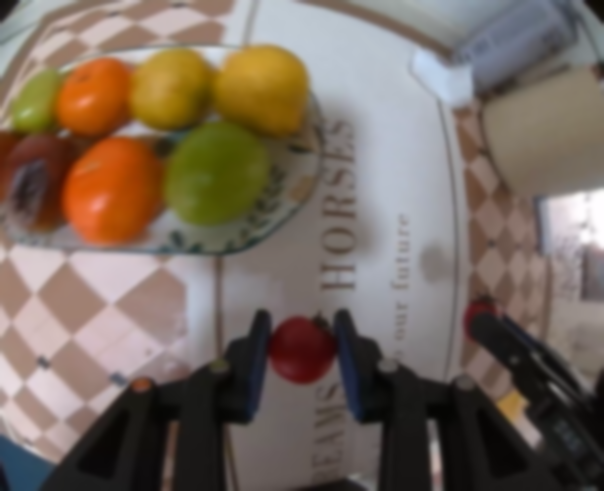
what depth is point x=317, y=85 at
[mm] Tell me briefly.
200 mm or so.
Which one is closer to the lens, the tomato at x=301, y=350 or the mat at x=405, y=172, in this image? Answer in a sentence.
The tomato is closer to the camera.
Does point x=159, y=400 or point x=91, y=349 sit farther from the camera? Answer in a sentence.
Point x=91, y=349 is farther.
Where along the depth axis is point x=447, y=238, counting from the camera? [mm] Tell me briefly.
Depth: 232 mm.
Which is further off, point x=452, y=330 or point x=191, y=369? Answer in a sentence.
The more distant is point x=452, y=330.
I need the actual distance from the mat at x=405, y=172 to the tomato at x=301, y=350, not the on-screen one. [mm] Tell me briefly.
Best guess: 188 mm.
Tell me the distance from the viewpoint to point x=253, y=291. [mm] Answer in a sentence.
That's 177 mm.
